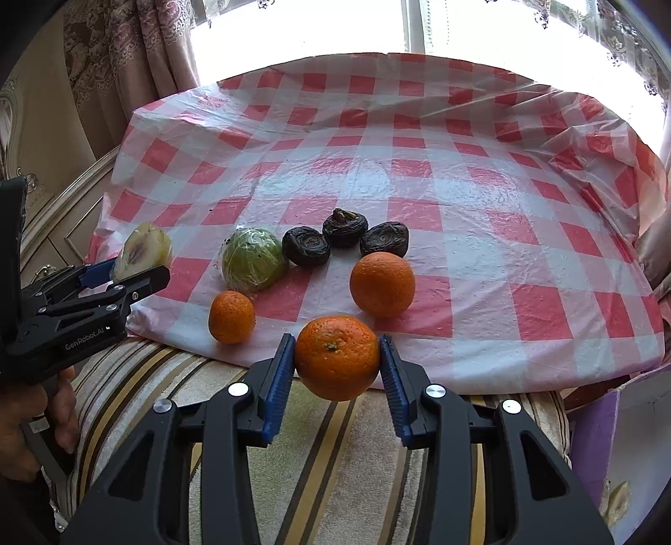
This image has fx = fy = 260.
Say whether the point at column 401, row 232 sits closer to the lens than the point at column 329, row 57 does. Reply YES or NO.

YES.

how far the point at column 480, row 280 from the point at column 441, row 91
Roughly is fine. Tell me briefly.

Roughly 19 in in a straight line.

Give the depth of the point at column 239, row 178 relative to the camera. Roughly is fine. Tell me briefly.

It's roughly 14 in from the lens.

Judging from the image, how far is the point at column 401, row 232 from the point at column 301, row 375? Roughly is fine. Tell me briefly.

5 in

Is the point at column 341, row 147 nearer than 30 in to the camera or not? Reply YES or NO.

YES.

